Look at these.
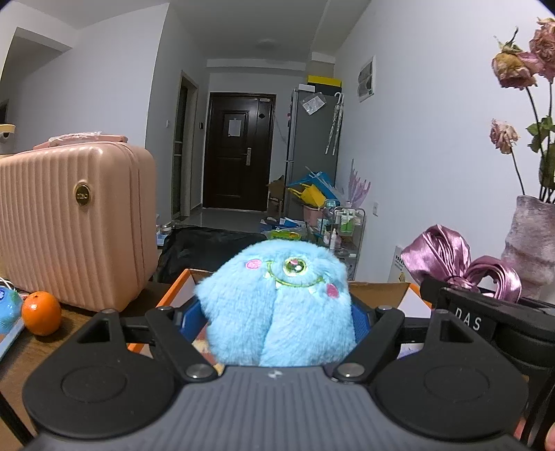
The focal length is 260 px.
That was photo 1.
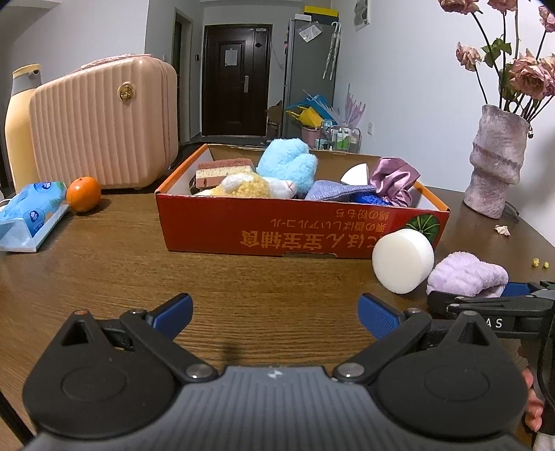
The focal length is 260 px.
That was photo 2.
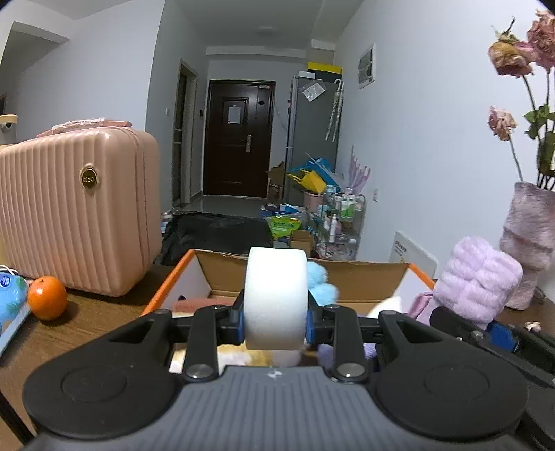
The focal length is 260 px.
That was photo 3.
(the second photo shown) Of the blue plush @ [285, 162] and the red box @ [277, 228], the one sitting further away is the blue plush.
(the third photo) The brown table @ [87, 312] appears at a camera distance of 27 centimetres.
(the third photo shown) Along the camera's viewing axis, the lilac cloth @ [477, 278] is 13 centimetres out.
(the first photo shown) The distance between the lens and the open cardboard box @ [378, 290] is 35 centimetres.
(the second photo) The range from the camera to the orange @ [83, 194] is 32 centimetres.
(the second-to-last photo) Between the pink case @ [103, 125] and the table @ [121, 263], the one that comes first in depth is the table.
